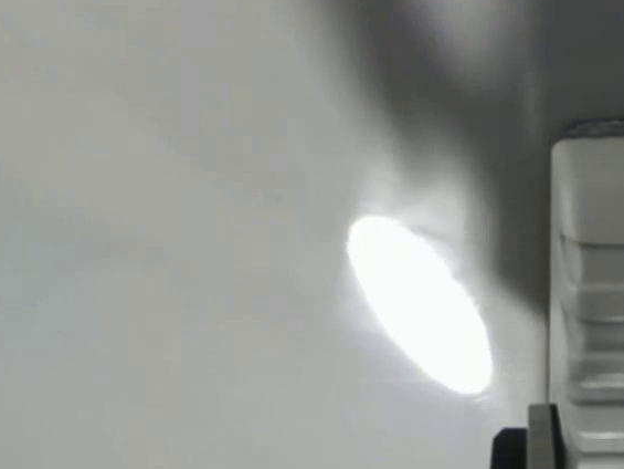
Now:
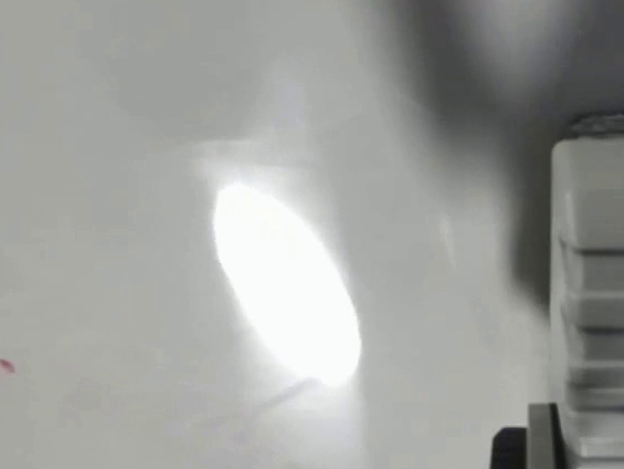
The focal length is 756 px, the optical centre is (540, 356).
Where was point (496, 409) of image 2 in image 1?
out of view
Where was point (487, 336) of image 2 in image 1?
out of view
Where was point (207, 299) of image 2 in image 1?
hidden
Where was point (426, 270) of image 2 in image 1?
out of view
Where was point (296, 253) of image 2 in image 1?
out of view
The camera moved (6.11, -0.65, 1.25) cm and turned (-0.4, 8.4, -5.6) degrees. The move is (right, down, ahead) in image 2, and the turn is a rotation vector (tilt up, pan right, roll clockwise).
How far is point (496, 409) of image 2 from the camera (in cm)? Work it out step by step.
Match in image 1: out of view, so can't triangulate
Depth by eye ≈ 19.9 cm
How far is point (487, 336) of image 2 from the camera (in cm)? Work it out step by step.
Match in image 1: out of view, so can't triangulate
Depth by eye ≈ 18.6 cm
